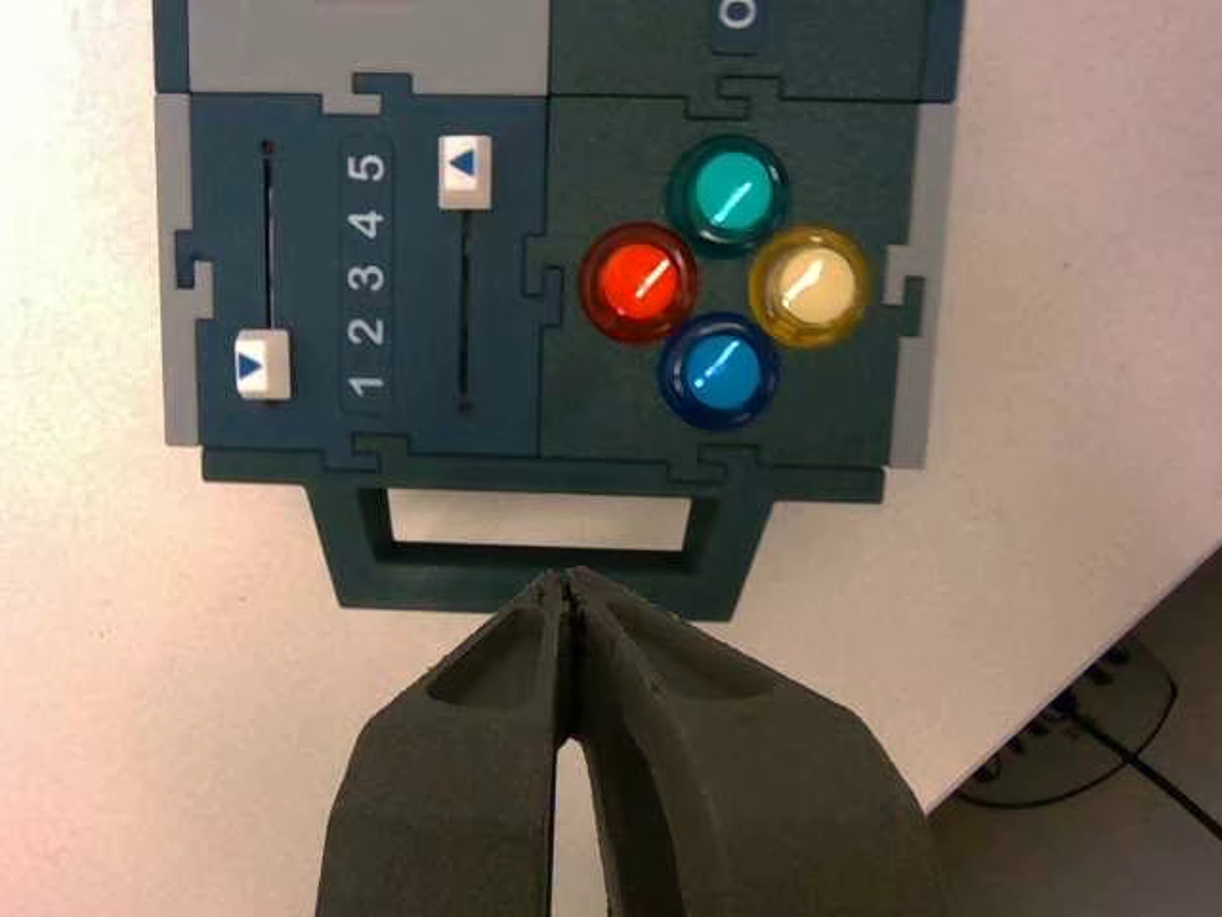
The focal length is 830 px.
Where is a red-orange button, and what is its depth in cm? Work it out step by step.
Pixel: (636, 285)
Edges: (638, 222), (638, 344)
Size in pixels = 344 - 222 = 122 px
Actual size ≈ 3.4 cm
Distance = focal length × actual size / size in pixels = 830 × 3.4 / 122 = 23.1 cm
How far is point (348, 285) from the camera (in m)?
0.237
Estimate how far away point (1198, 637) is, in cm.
55.3
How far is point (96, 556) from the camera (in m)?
0.346
